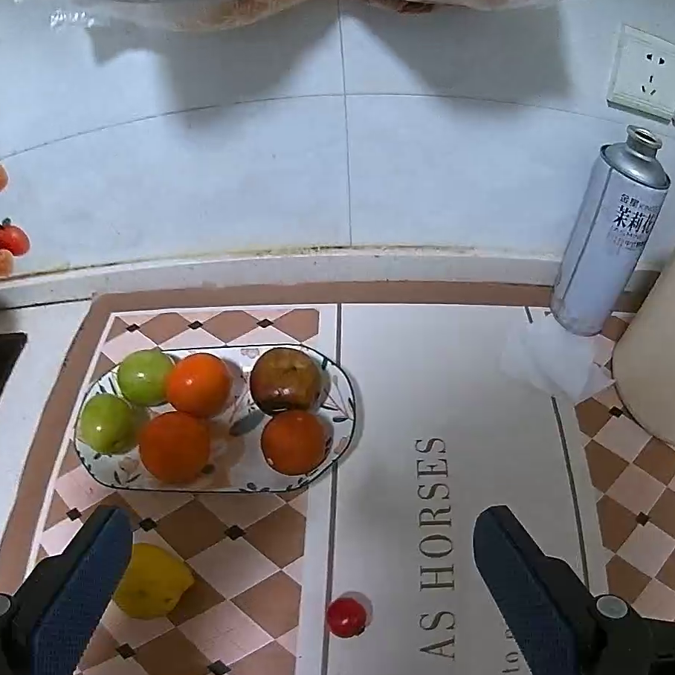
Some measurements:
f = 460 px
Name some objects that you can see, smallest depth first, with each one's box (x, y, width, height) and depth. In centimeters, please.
1. yellow lemon: [113, 543, 81, 76], 30.7 cm
2. red cherry tomato: [326, 596, 42, 42], 30.7 cm
3. silver gas canister: [551, 126, 120, 209], 31.0 cm
4. orange fruit: [260, 410, 67, 65], 35.9 cm
5. orange fruit: [138, 412, 72, 72], 37.1 cm
6. brown pomegranate: [250, 347, 73, 68], 39.1 cm
7. green apple: [77, 393, 58, 61], 39.3 cm
8. orange fruit: [165, 353, 66, 66], 39.9 cm
9. white oval plate: [74, 345, 283, 148], 40.8 cm
10. green apple: [117, 349, 58, 58], 41.8 cm

